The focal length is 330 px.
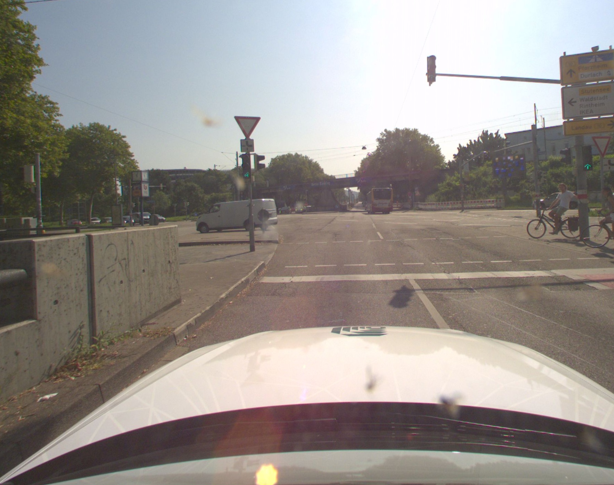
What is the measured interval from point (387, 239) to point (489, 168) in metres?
41.6

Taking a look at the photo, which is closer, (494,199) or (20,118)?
(20,118)

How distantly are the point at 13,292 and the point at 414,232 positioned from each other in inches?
524

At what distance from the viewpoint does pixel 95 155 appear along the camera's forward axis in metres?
52.8

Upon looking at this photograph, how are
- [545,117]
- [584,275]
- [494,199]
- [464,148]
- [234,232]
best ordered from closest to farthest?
[584,275]
[545,117]
[234,232]
[494,199]
[464,148]

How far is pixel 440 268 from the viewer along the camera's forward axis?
7079mm

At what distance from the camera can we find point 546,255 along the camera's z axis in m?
7.90

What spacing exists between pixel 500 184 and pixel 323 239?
36812mm

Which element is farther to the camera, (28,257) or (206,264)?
(206,264)

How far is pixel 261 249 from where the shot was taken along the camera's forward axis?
11820 mm

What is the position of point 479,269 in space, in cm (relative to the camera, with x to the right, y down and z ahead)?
(369, 59, 677)

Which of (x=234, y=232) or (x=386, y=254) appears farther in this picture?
(x=234, y=232)

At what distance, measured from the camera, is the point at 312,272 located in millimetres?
7612

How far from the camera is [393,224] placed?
69.4 feet

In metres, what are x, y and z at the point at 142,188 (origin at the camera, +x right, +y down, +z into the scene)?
(-14.97, -5.11, 33.10)

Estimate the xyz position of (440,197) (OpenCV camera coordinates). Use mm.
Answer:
(19416, -6232, 45315)

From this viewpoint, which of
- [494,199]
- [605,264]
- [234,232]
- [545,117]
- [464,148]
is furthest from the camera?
[464,148]

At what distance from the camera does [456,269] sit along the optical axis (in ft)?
22.2

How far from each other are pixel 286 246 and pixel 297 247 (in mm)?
501

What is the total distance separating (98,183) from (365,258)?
5587 cm

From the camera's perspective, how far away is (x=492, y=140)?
61.1 meters

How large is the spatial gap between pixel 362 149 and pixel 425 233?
25549 mm

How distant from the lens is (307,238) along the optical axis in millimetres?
15311
